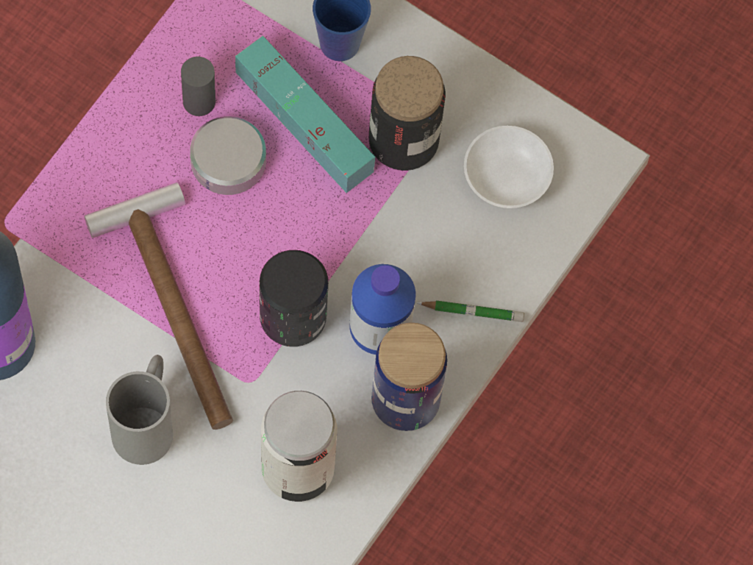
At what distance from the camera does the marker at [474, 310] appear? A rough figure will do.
About 3.1 m from the camera.

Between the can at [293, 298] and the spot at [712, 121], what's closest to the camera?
Looks like the can at [293, 298].

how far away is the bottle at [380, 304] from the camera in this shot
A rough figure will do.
The bottle at [380, 304] sits about 3.0 m away.

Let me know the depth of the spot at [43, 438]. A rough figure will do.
About 3.0 m from the camera.

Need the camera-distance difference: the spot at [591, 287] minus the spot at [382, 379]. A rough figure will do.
That's about 1.1 m.

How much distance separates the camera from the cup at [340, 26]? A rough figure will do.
Around 3.2 m.

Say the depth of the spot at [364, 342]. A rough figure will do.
Close to 3.0 m.

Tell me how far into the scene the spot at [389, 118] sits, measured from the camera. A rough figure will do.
3.0 m, roughly.

